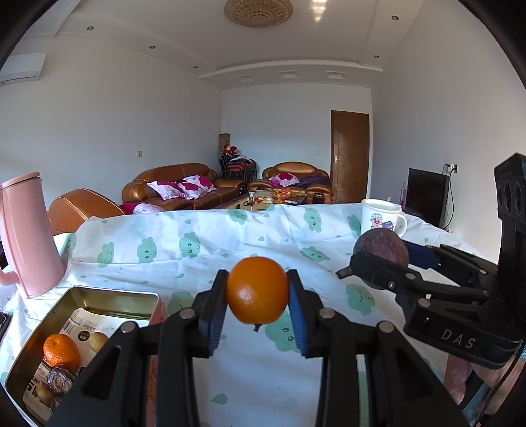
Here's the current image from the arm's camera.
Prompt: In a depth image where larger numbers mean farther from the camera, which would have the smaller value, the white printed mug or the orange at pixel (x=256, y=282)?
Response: the orange

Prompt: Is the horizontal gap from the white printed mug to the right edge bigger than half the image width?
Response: no

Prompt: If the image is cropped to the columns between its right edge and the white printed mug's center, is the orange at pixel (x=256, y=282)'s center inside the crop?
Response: no

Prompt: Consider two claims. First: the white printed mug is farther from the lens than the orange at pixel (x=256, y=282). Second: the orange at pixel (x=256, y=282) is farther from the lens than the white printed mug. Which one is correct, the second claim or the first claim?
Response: the first claim

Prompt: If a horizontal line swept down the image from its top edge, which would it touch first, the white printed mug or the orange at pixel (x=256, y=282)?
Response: the white printed mug

